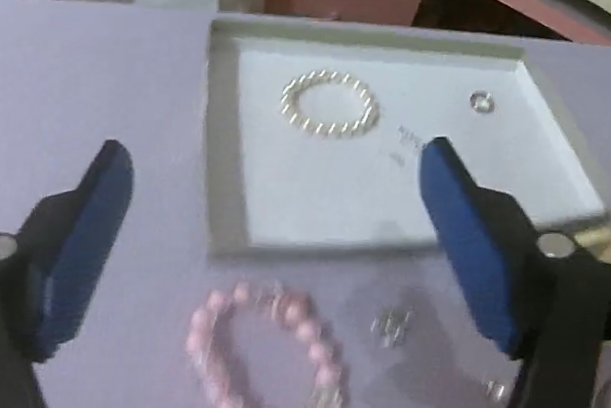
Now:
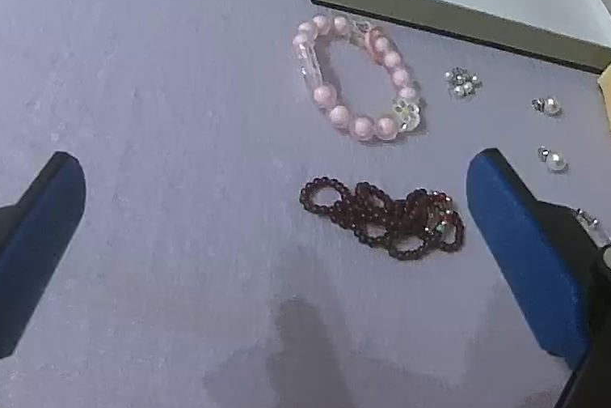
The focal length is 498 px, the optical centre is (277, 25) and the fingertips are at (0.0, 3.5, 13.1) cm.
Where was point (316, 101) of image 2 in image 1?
out of view
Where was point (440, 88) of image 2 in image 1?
[366, 344]
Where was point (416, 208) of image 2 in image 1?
out of view
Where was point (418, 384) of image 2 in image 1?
out of view
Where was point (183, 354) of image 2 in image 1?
out of view
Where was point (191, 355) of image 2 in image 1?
out of view
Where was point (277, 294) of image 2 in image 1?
out of view
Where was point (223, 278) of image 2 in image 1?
out of view
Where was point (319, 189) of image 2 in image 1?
out of view
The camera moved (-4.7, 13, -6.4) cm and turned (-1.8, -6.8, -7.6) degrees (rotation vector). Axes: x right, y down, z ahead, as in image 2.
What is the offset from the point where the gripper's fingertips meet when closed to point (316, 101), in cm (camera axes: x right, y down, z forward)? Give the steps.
In image 1: out of view, so can't triangulate
Estimated depth ≈ 24.7 cm
Right of the camera = (x - centre x) * depth / focal length = (316 - 277) * 24.7 / 498 = 1.9 cm
Down from the camera = (y - centre y) * depth / focal length = (101 - 25) * 24.7 / 498 = 3.8 cm
From the fingertips = (right, down, depth) - fingertips = (1.9, 3.8, 24.7) - (0.0, 3.5, 13.1) = (1.9, 0.3, 11.6) cm
Would the fingertips close on that exact spot? no
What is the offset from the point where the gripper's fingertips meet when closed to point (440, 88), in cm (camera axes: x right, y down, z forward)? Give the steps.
In image 1: (366, 344)
Lens distortion: too large to triangulate
Estimated depth ≈ 28.4 cm
Right of the camera ≈ 9.7 cm
Down from the camera ≈ 3.8 cm
From the fingertips = (right, down, depth) - fingertips = (9.7, 3.8, 28.4) - (0.0, 3.5, 13.1) = (9.7, 0.3, 15.3) cm
Would the fingertips close on that exact spot? no
